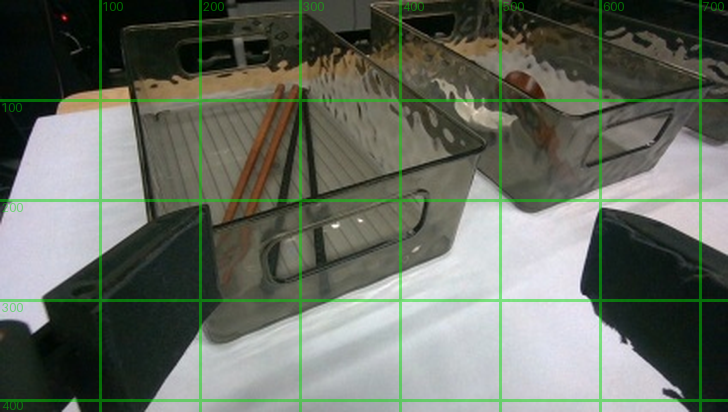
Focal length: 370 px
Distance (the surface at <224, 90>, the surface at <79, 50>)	1.496 meters
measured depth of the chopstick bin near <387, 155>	0.281 meters
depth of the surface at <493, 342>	0.191 meters
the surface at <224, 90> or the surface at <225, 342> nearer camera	the surface at <225, 342>
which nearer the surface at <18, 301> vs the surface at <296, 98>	the surface at <18, 301>
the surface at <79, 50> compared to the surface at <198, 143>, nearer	the surface at <198, 143>
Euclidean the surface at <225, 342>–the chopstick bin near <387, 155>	0.167 meters
